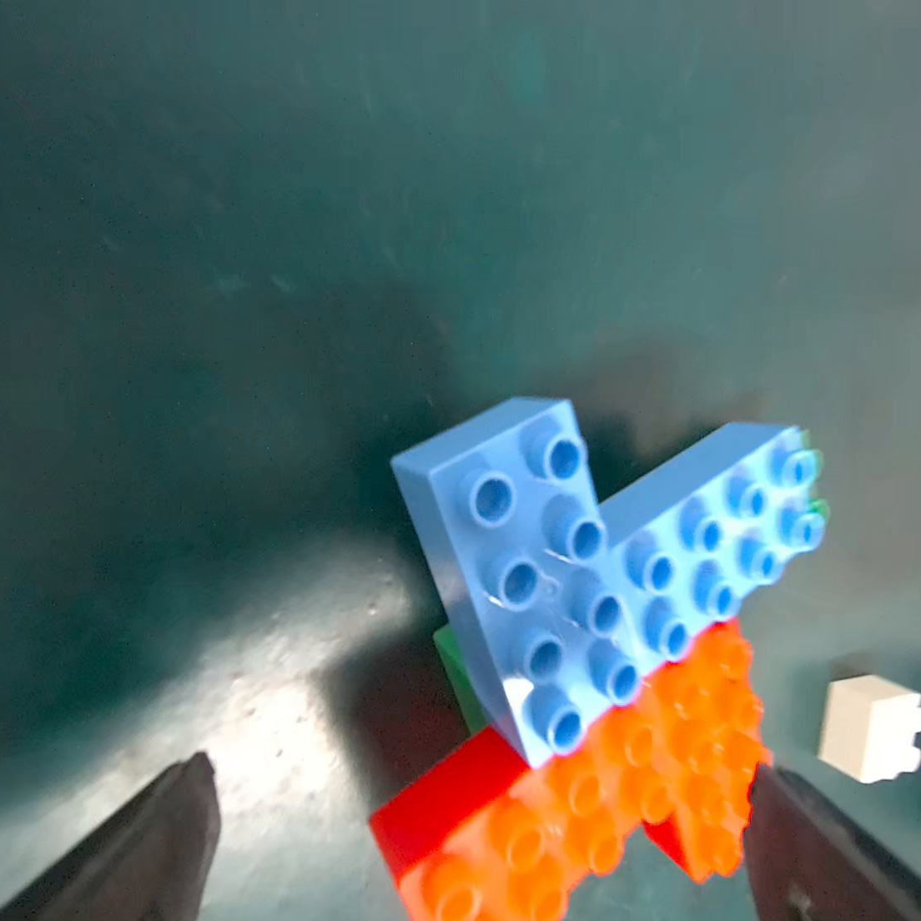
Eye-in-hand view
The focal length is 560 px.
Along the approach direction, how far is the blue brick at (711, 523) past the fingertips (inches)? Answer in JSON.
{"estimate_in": 1.8}
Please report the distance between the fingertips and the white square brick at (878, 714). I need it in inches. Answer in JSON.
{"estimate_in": 8.0}
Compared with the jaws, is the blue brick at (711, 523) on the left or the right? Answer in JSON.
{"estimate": "right"}
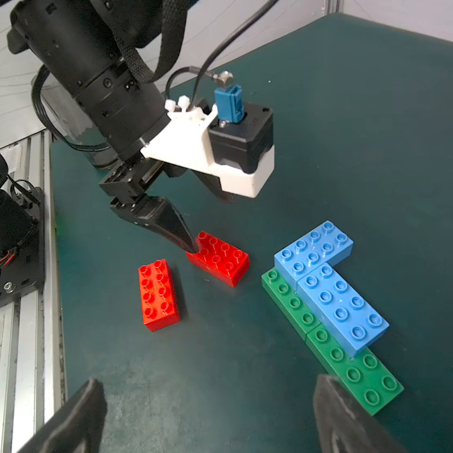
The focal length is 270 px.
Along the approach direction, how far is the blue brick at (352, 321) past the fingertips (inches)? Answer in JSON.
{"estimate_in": 4.1}
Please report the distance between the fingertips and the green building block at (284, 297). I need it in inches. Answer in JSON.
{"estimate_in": 7.1}
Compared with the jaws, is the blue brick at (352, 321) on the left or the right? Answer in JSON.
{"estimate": "right"}
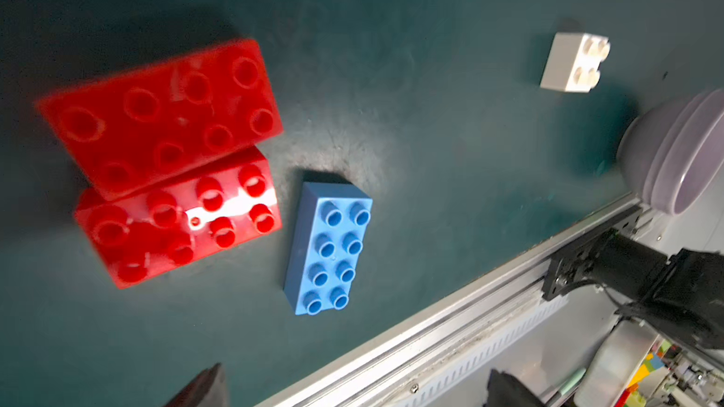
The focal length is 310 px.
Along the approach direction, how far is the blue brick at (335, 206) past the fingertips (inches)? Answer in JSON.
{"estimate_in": 2.7}
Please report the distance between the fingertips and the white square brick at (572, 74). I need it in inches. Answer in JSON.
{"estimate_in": 8.8}
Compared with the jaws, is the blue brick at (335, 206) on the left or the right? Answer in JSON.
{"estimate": "left"}
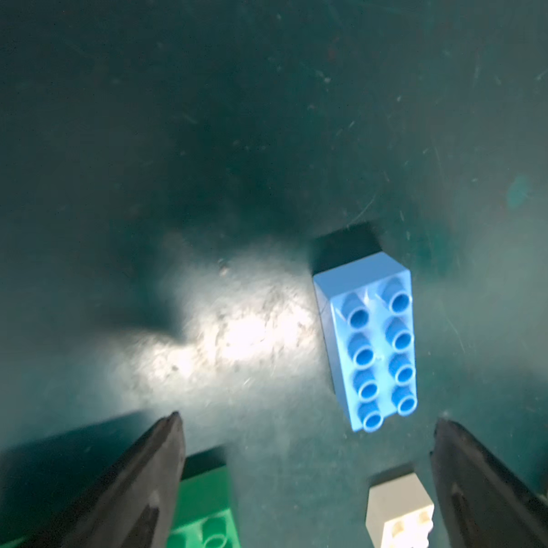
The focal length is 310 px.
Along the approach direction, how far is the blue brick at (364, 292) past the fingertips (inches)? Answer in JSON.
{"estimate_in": 1.1}
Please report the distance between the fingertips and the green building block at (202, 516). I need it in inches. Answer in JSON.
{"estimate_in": 2.6}
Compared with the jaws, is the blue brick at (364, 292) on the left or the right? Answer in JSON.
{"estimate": "right"}
